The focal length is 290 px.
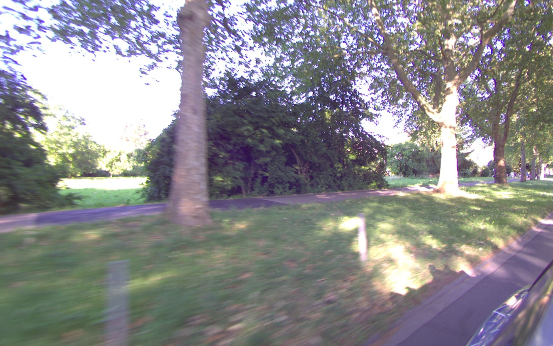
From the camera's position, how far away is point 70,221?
6404mm

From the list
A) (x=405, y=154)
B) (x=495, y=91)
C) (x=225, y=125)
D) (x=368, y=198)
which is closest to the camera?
(x=368, y=198)

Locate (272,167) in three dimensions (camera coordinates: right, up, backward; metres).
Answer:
(-0.03, 0.11, -14.46)

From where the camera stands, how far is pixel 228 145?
1296 centimetres

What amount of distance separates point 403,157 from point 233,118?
45.4 metres

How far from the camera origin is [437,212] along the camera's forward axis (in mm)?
8953

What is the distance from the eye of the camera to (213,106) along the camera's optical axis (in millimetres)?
13424

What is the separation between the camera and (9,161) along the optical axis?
9268mm

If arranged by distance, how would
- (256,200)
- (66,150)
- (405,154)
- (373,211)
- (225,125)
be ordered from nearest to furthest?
(373,211), (256,200), (225,125), (66,150), (405,154)

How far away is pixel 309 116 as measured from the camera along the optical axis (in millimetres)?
18740

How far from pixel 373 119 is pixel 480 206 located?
13185 millimetres

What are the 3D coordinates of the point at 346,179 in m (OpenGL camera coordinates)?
(5.18, -0.64, -20.22)

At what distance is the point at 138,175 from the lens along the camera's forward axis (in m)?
13.6

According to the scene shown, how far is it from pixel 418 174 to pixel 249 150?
144 ft

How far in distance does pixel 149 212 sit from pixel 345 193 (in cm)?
1040

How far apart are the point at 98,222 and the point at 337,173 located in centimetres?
1572

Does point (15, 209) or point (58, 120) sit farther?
point (58, 120)

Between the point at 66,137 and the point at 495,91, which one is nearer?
the point at 495,91

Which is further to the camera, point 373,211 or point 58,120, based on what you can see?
point 58,120

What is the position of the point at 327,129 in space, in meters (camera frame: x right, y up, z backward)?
(3.74, 2.64, -19.52)

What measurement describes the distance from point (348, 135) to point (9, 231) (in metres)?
21.3

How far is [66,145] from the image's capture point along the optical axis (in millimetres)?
37216

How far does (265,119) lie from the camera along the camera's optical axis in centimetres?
1356
